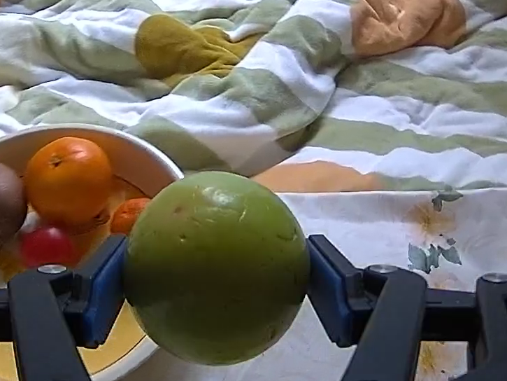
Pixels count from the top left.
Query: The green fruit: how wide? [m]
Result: 0.042 m
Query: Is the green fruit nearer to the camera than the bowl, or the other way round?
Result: the green fruit
